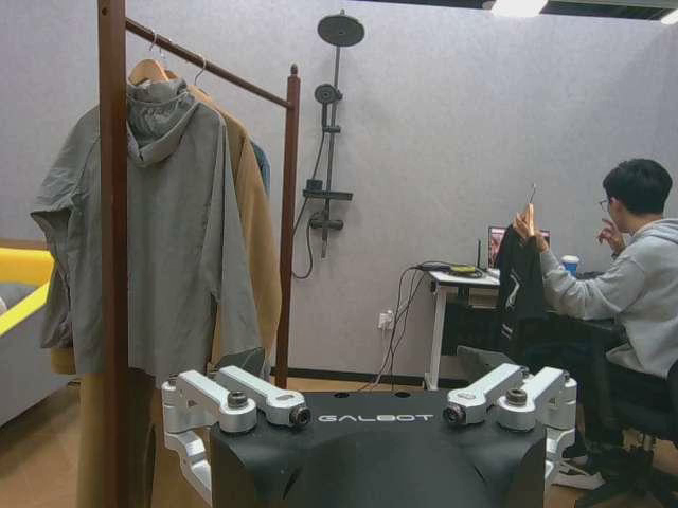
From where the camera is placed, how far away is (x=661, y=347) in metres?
1.31

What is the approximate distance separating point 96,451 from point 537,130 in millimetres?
2463

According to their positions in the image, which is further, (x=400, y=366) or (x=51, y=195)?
(x=400, y=366)

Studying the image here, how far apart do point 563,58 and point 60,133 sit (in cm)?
292.7

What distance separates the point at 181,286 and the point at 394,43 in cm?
198.4

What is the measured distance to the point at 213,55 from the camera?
230.0 centimetres

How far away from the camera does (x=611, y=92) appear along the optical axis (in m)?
2.29

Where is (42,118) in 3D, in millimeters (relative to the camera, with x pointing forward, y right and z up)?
(2482, -1791, 856)

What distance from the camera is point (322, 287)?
2.46 metres

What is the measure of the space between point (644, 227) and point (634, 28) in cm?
151.0

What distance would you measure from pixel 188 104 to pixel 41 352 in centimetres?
133.6

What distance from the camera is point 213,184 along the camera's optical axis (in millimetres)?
854

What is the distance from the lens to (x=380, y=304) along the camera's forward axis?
2.46m

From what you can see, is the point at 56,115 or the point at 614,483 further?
the point at 56,115

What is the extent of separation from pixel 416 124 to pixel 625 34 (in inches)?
48.14

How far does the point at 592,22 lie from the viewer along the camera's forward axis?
7.214ft

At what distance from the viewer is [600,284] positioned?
1390 mm

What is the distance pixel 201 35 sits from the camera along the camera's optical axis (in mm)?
2296

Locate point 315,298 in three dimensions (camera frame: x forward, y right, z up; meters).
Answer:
(2.463, -0.152, -0.230)

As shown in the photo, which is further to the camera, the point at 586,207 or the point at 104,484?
the point at 586,207

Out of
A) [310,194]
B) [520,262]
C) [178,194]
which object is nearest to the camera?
[178,194]

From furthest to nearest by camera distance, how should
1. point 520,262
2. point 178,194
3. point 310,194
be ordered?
point 310,194 > point 520,262 > point 178,194

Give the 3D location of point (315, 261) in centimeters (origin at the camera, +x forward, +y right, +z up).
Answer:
(243.7, -15.0, -1.1)
